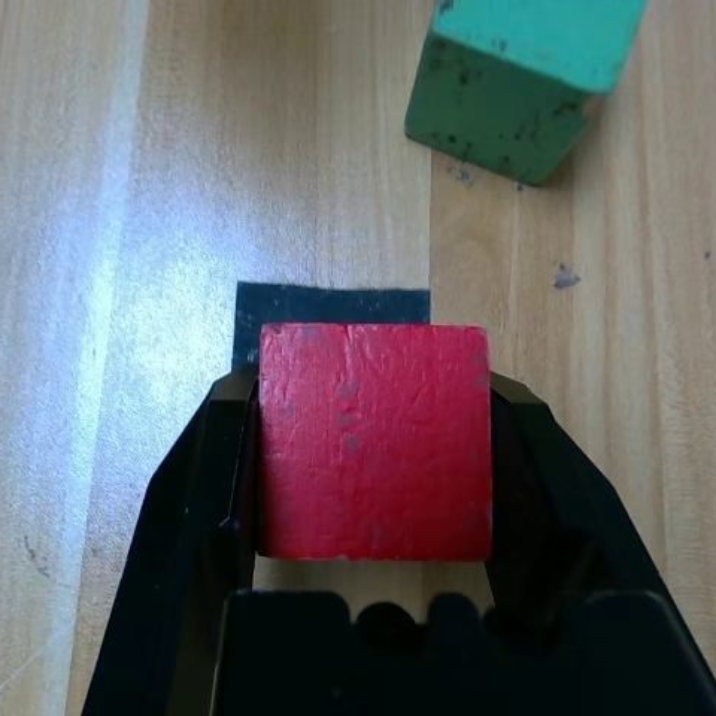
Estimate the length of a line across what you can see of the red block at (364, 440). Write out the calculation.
Actual span: about 4.1 cm
Endpoints: (364, 322), (364, 560)
Span in pixels = 560 - 322 = 238 px
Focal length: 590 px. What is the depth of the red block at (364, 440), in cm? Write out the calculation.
Distance from the camera = focal length * actual span / span in pixels = 590 * 4.1 / 238 = 10.2 cm
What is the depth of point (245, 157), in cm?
15.6
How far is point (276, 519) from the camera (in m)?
0.10
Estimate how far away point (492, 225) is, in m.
0.15
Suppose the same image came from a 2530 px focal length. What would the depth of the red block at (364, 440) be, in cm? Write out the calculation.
Distance from the camera = focal length * actual span / span in pixels = 2530 * 4.1 / 238 = 43.6 cm
